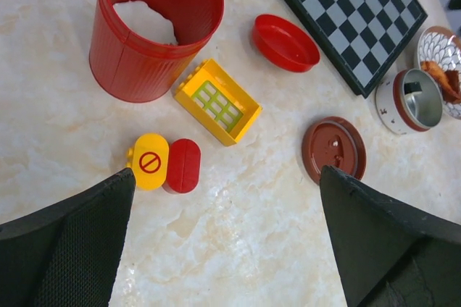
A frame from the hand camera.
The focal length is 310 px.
If a curtain were drawn across the photo starting from the left edge, would the yellow block at (148, 155) be hidden before the centre is?
Answer:
Yes
Pushing the yellow block at (148, 155) from its right side in the image, would it travel toward the middle or the edge of the photo?
Answer:
The edge
